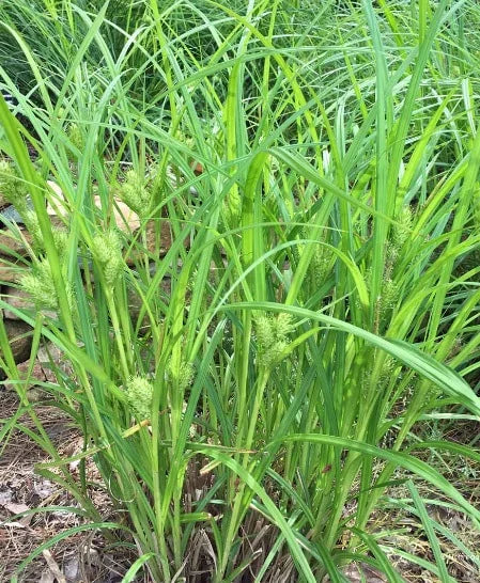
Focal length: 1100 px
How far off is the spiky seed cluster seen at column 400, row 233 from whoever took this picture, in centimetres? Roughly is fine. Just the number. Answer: 103
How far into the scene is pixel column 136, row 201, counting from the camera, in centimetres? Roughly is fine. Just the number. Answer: 112
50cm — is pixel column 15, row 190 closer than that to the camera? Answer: no
